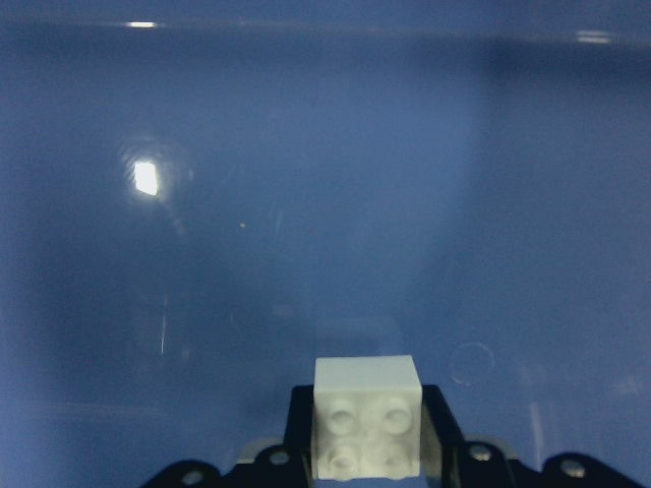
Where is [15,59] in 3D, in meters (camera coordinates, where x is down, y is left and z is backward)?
(-0.056, 0.094, -0.141)

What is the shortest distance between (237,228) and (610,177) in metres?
0.124

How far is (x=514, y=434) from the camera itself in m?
0.177

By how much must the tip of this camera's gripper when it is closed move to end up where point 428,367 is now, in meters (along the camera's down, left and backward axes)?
(-0.014, -0.024, -0.009)

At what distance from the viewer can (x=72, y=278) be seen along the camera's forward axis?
0.517ft

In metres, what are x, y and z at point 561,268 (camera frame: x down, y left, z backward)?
(0.008, -0.080, -0.162)

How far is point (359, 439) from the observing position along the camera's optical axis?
0.143m

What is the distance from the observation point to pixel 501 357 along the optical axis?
169mm

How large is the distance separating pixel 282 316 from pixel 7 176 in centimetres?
9.9

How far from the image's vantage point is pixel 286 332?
165 mm

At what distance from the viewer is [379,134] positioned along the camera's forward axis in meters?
0.150

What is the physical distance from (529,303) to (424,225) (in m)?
0.047

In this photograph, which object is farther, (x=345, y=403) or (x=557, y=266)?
(x=557, y=266)

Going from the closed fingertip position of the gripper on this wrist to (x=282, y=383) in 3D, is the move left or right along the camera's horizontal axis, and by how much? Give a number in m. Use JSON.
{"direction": "left", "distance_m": 0.029}

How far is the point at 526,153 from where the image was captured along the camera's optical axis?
0.152 meters

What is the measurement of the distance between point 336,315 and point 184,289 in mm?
52

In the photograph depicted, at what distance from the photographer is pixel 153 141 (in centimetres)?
14.8

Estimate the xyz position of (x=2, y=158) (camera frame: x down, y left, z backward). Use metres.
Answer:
(-0.028, 0.102, -0.148)

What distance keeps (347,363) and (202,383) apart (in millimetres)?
55

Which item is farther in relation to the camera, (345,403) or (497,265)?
(497,265)

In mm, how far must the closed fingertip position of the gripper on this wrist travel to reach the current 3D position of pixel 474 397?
43

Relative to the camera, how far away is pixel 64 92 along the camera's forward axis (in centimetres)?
14.4

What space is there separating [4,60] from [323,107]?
0.319 feet

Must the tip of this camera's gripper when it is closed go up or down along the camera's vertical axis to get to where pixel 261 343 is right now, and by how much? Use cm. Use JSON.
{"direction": "up", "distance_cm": 2.3}
